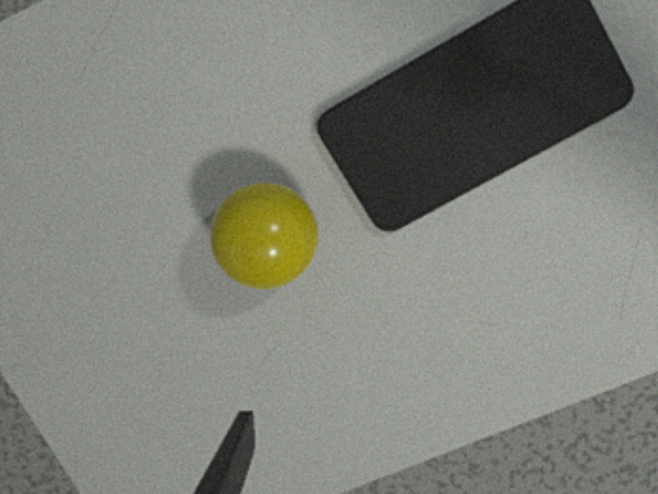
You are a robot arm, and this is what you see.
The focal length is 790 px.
Query: left/right distance from the fingertips to the phone at 477,105
(in mm) Roughly is fine. Spell it out.
Result: Right: sixteen millimetres.
Query: left/right distance from the fingertips to the ball at 263,235
(in mm) Roughly is fine. Spell it out.
Result: Left: eighty-one millimetres.
Query: left/right distance from the fingertips to pixel 398,180
(in mm) Roughly is fine. Spell it out.
Result: Left: twenty-two millimetres.
Query: left/right distance from the fingertips to pixel 295,12
(in mm) Roughly is fine. Spell it out.
Result: Left: seventy millimetres.
Query: left/right distance from the fingertips to pixel 373,220
(in mm) Roughly is fine. Spell it out.
Result: Left: thirty-five millimetres.
Query: How far ahead, along the approach direction, is the phone at 477,105 from the gripper fingers? (in mm) Roughly is fine. Spell it out.
Result: Two hundred thirty millimetres.
